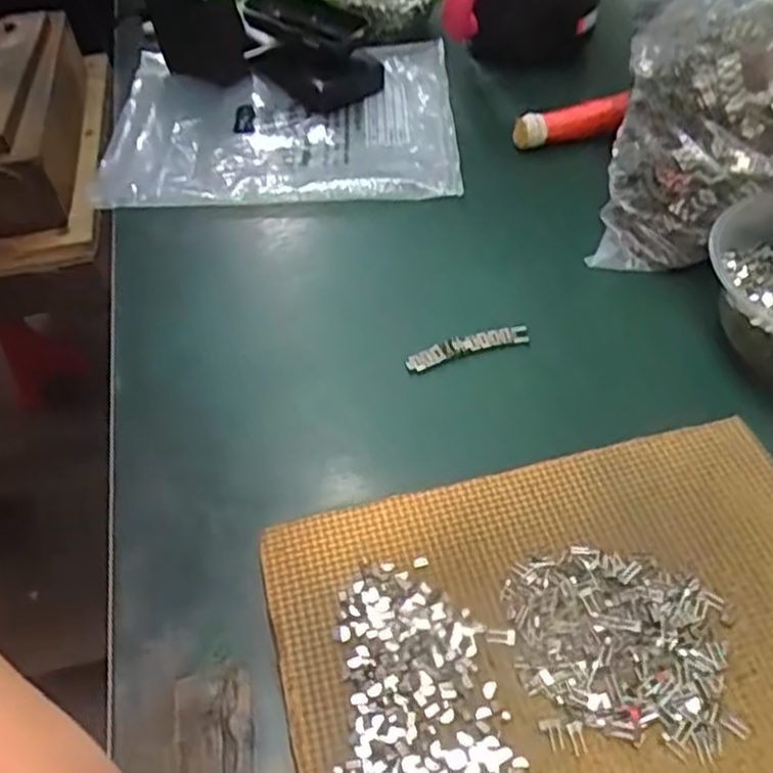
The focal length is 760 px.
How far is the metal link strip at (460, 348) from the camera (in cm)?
46.3
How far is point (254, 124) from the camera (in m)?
0.639
